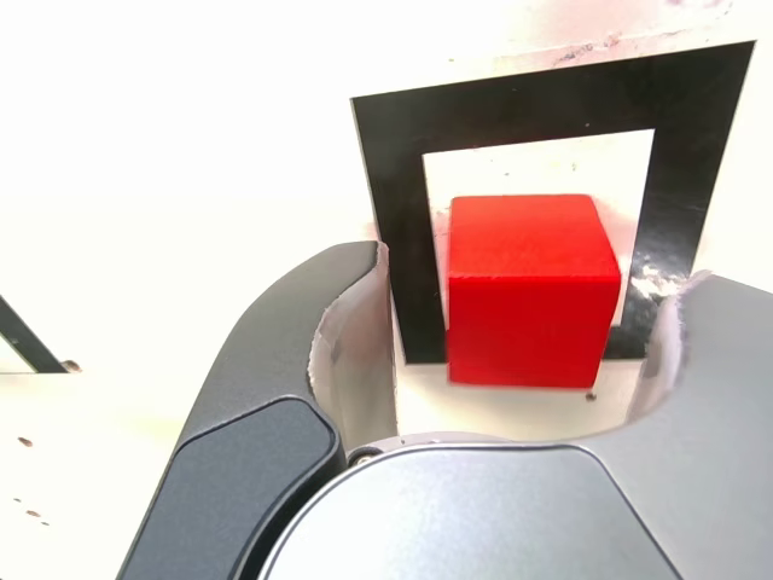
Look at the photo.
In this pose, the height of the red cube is 1.7 inches.
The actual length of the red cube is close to 2.1 inches.
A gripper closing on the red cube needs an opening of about 1.5 inches.
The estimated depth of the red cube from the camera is 4.3 inches.
